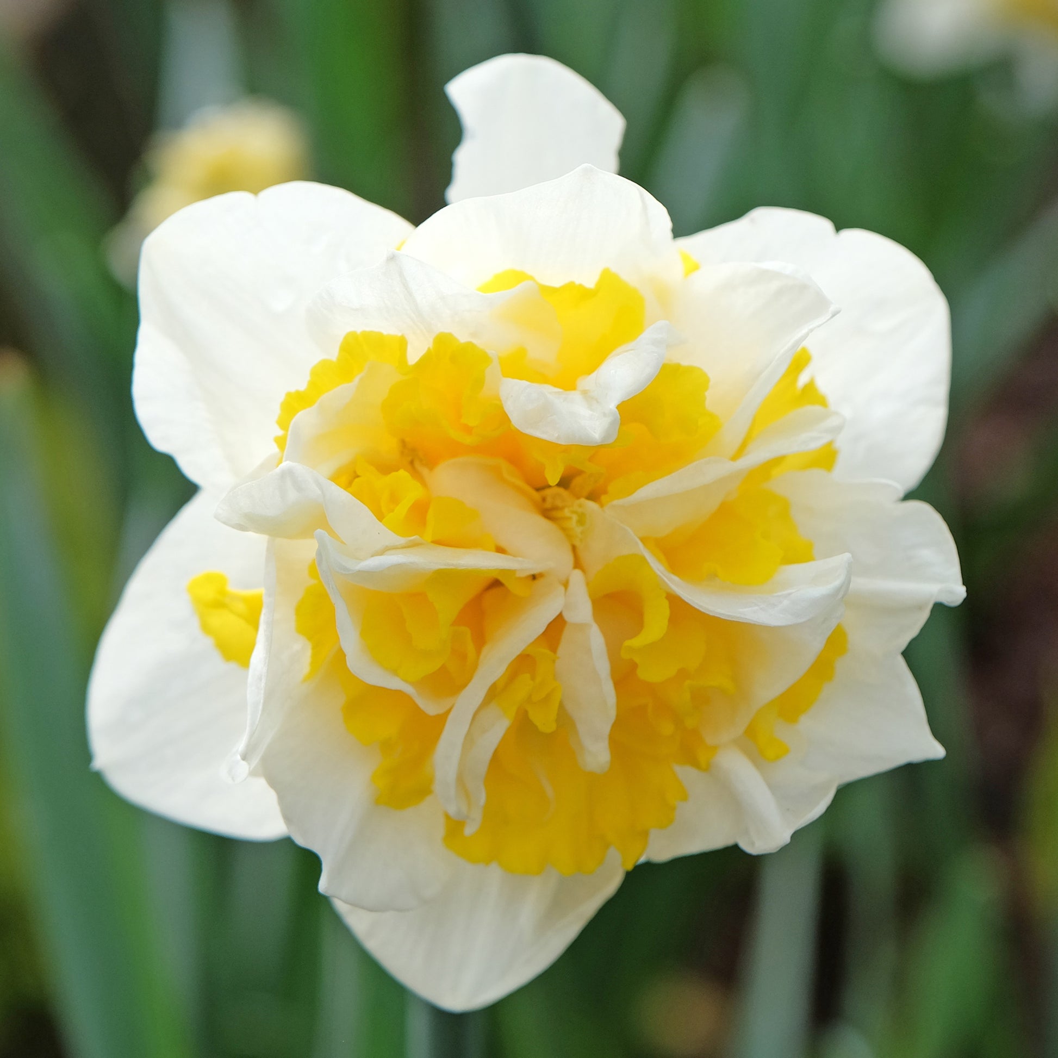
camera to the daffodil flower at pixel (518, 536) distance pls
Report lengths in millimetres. 154 mm
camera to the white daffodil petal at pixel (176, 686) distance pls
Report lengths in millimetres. 174 mm
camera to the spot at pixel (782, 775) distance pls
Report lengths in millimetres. 159 mm
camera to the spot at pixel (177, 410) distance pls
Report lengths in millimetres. 160 mm
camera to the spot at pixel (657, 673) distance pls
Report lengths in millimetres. 151 mm
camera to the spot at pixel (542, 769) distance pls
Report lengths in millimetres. 157 mm
